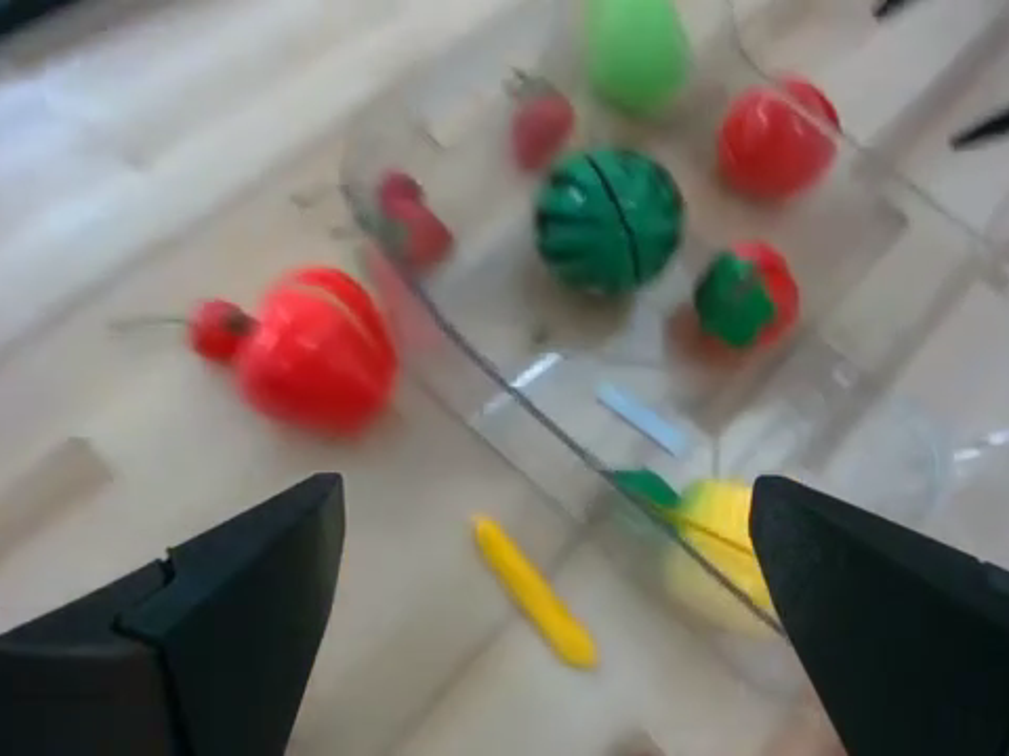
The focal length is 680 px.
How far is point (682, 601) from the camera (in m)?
0.268
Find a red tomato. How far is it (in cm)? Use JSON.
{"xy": [316, 345], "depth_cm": 23.8}
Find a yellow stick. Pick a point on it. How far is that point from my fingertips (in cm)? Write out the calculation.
Where the fingertips would meet: at (552, 503), depth ~ 11.0 cm
Yellow stick: at (534, 595), depth ~ 25.7 cm
Ahead = object depth - fingertip depth = 25.7 - 11.0 = 14.7 cm
Right of the fingertips ~ 0.7 cm
Down from the fingertips ~ 6.1 cm
Distance = sqrt(ahead**2 + right**2 + down**2) = sqrt(14.7**2 + 0.7**2 + 6.1**2) = 15.9 cm
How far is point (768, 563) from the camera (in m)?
0.102
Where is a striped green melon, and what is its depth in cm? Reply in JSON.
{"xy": [610, 217], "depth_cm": 26.6}
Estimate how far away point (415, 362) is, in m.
0.289
